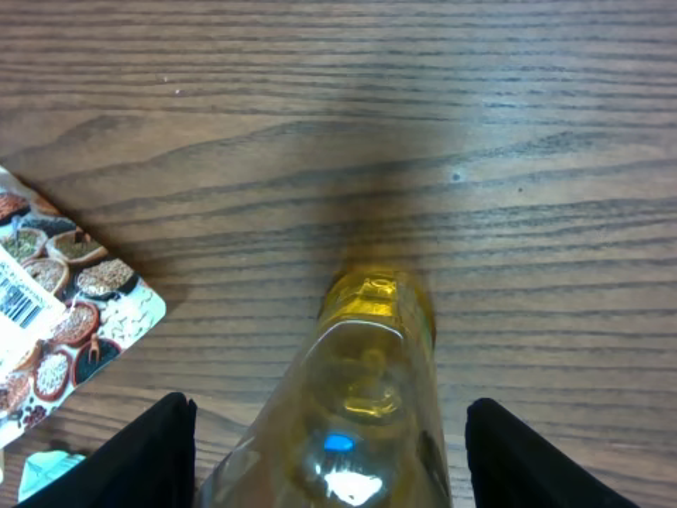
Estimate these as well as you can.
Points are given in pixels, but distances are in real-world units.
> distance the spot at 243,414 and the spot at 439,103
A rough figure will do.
15 centimetres
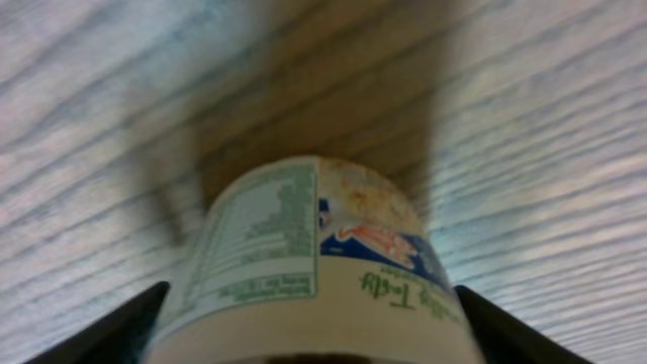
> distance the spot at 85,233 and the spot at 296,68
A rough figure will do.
8 centimetres
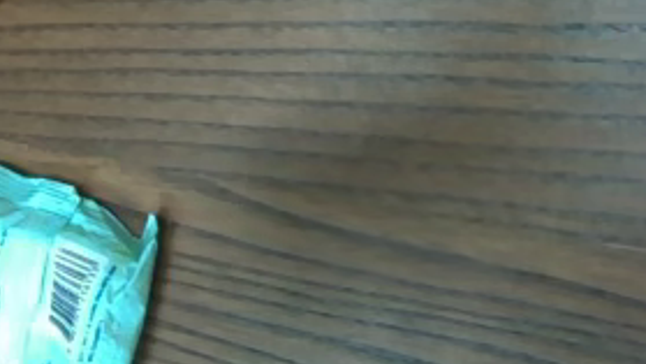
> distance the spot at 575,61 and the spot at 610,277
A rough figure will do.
5 centimetres
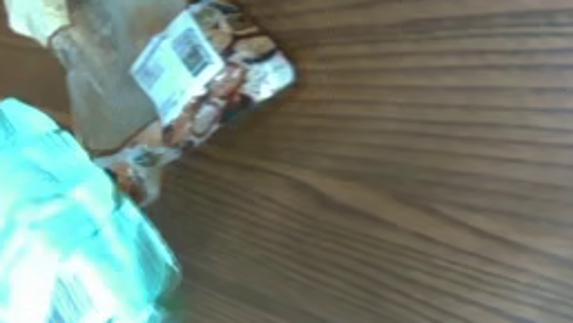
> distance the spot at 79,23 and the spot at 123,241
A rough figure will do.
29 centimetres
